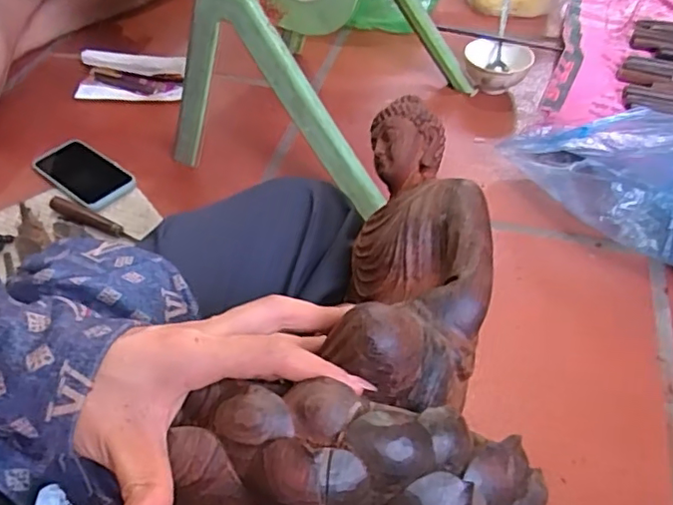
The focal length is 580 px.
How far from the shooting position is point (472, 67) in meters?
0.904

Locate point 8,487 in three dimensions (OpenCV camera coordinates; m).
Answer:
(-0.162, 0.116, 0.286)

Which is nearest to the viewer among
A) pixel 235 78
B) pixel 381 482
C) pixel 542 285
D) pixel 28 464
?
pixel 381 482

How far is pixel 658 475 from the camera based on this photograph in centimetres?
53.6

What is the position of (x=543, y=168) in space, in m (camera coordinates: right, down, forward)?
(0.274, -0.111, 0.777)

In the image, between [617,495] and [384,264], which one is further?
[617,495]

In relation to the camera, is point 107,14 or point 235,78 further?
point 107,14

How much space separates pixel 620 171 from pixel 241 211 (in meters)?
0.499

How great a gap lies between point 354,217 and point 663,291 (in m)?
0.407

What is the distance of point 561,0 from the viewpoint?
43.52 inches

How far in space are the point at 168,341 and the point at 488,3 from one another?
104.7 cm

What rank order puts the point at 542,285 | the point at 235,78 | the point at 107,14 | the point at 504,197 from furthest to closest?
the point at 107,14, the point at 235,78, the point at 504,197, the point at 542,285

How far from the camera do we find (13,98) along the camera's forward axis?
0.959 meters

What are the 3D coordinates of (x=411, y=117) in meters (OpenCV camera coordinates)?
(0.054, -0.098, 0.427)

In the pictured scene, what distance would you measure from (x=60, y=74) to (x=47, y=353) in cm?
91.7

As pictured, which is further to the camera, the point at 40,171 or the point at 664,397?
the point at 40,171

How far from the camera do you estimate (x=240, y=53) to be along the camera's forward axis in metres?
0.925

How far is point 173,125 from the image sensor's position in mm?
909

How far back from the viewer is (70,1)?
3.444 ft

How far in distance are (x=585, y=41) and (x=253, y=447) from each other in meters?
0.953

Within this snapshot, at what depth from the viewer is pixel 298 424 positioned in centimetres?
24.4

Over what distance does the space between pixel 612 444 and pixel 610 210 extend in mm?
266

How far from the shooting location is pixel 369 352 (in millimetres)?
268
